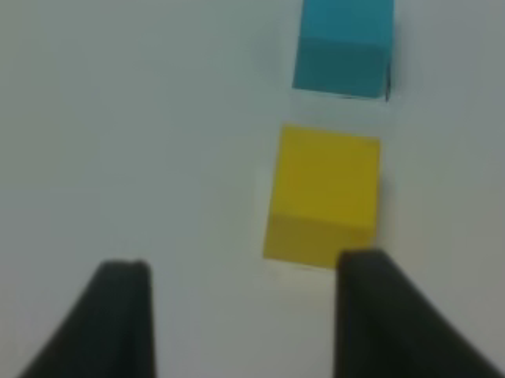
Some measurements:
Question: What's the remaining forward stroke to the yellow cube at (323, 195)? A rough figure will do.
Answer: Approx. 22 centimeters.

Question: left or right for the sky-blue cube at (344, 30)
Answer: Right.

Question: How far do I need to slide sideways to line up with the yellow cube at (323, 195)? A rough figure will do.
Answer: Right 4 centimeters.

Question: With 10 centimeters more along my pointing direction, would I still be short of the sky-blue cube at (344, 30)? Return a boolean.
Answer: True

